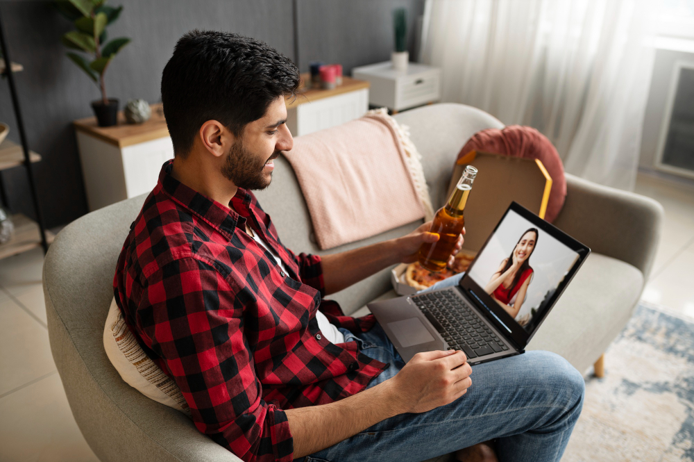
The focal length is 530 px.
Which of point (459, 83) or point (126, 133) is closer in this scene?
point (126, 133)

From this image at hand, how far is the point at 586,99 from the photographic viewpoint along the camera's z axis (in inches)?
130

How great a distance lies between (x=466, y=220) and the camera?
1.81m

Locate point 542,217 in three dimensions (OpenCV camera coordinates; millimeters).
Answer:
(644, -46, 1736)

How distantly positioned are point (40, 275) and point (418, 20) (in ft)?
10.2

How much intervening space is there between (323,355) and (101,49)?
2099 millimetres

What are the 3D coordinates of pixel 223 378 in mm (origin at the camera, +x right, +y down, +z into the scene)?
(-188, 225, 805)

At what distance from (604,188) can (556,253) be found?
814 mm

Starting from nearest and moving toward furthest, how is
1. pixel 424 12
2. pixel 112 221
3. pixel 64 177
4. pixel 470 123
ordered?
pixel 112 221
pixel 470 123
pixel 64 177
pixel 424 12

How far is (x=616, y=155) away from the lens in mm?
3189

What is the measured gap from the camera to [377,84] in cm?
353

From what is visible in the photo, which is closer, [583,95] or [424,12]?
[583,95]

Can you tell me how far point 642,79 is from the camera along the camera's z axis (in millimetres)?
3025

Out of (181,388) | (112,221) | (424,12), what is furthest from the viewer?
(424,12)

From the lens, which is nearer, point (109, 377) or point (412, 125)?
point (109, 377)

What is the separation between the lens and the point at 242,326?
0.88 metres

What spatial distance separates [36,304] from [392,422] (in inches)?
71.7

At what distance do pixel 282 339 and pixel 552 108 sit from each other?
306cm

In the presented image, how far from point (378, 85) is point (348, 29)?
459 mm

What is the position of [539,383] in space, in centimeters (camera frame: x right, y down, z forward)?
(38, 30, 104)

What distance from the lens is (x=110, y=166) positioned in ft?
8.01

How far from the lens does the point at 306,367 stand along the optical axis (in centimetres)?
104

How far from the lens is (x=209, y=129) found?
87 cm
